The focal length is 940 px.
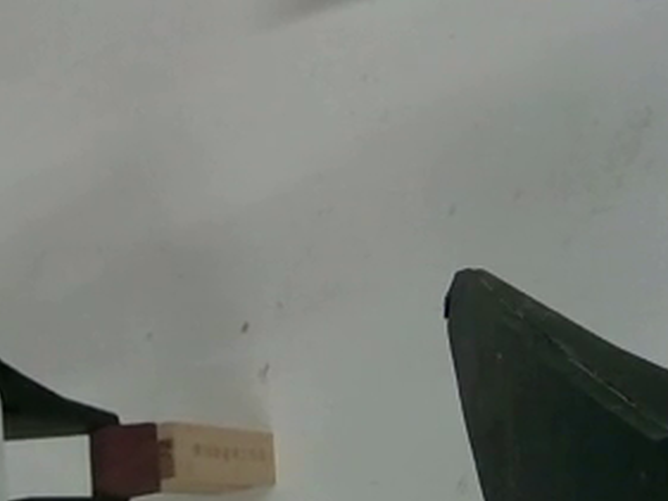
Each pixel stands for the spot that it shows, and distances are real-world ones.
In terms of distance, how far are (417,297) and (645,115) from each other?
0.420 ft

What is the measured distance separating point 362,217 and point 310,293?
1.86 inches

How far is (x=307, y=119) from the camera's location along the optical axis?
51.0 cm

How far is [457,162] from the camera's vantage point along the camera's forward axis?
0.454 meters

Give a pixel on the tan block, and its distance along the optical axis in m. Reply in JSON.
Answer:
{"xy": [222, 461], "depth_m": 0.439}

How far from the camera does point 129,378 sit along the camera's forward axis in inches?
21.23

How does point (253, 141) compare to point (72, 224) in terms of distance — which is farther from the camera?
point (72, 224)

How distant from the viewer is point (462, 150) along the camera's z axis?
1.490ft

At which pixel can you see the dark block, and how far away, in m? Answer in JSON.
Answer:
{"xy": [131, 461], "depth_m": 0.402}

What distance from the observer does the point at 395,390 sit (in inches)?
17.57

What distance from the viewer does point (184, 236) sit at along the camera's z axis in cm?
54.0

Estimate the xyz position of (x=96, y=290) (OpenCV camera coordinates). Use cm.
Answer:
(-14.7, 2.5, 57.1)

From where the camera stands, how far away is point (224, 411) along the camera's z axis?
19.59 inches

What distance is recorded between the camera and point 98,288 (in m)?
0.570

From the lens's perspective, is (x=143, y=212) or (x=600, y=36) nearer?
(x=600, y=36)

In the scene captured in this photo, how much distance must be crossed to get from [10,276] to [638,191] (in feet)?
1.338

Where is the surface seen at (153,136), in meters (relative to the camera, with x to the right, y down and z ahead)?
(-0.113, -0.071, 0.573)

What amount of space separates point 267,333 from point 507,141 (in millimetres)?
156

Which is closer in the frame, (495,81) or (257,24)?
(495,81)
